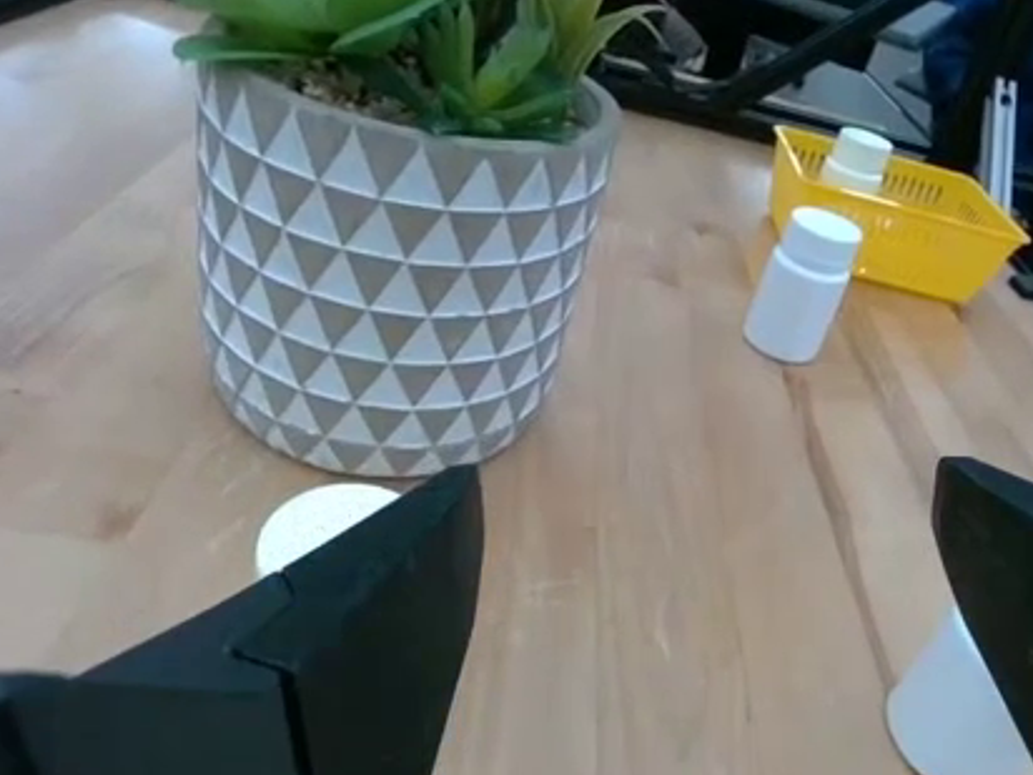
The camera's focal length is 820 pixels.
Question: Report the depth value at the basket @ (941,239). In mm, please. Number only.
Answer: 492

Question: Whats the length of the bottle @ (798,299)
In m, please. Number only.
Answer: 0.076

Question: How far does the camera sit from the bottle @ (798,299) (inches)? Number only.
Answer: 15.5

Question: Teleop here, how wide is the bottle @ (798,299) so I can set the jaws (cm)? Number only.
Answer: 4.0

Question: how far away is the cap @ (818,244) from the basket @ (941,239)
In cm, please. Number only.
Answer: 14.9

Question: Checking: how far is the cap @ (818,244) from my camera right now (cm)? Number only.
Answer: 38.3

